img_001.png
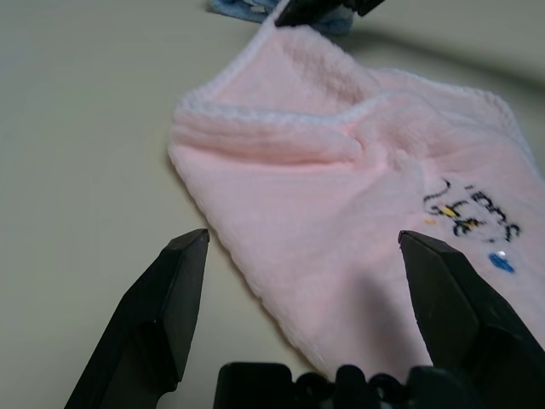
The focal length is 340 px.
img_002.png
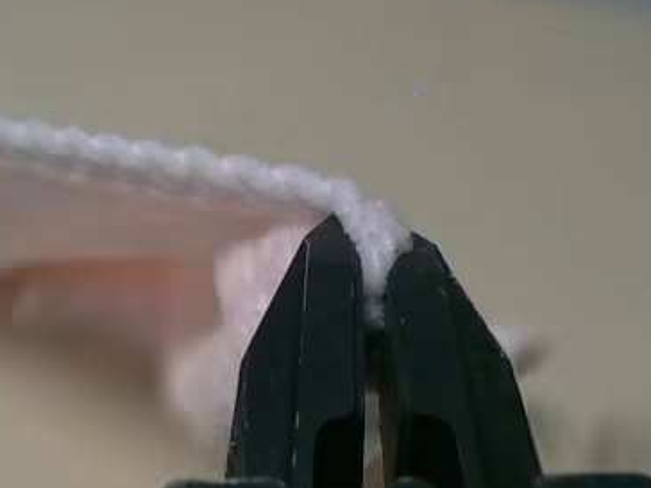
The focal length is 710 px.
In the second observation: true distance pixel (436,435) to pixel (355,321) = 1.9 centimeters
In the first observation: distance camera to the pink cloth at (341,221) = 17.6 centimeters
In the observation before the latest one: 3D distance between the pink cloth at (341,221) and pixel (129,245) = 10.8 centimeters
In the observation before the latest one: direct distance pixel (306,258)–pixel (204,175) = 7.5 centimeters
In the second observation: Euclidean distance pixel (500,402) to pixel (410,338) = 1.3 centimeters
